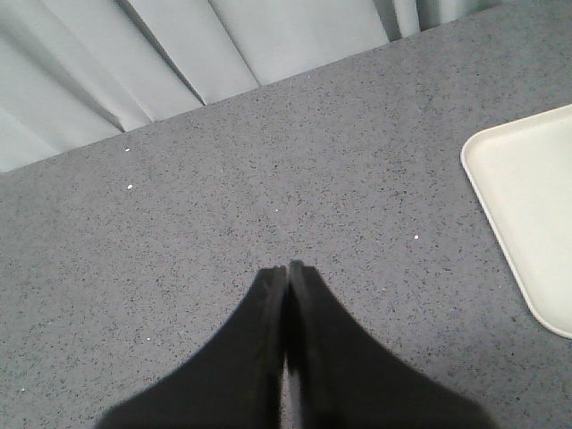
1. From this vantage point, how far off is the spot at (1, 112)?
Maybe 63.5 centimeters.
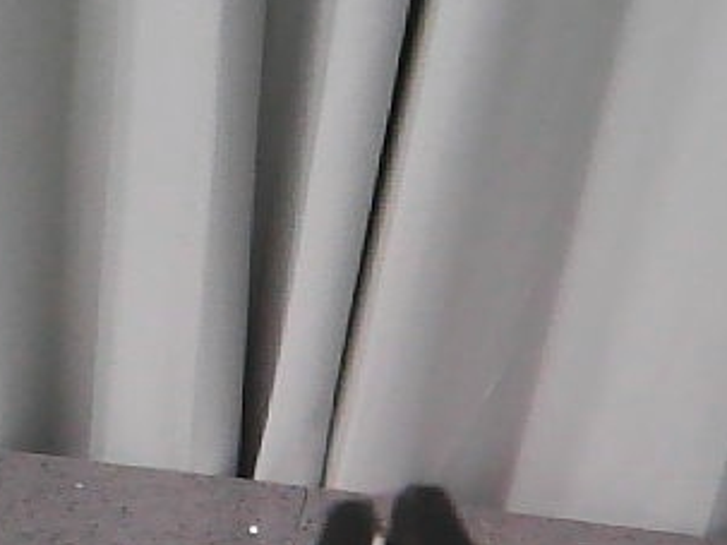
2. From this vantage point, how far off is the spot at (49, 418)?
Maybe 75.2 centimeters.
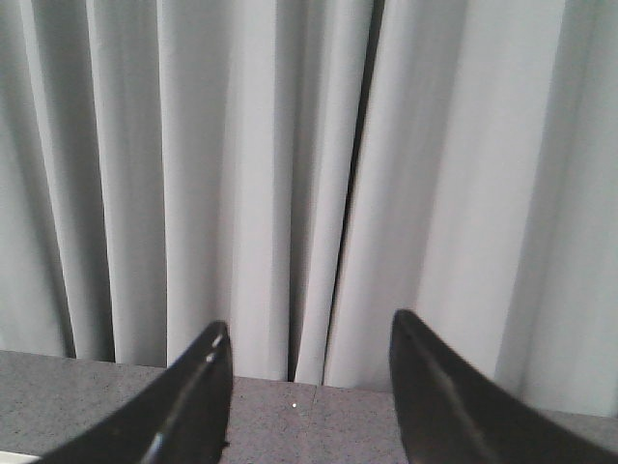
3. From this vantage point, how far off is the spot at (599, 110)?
Maybe 58.2 centimeters.
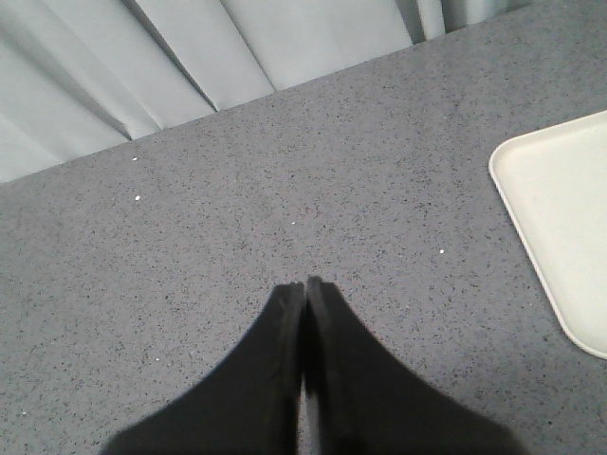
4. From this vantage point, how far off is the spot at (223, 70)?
Maybe 60.1 centimeters.
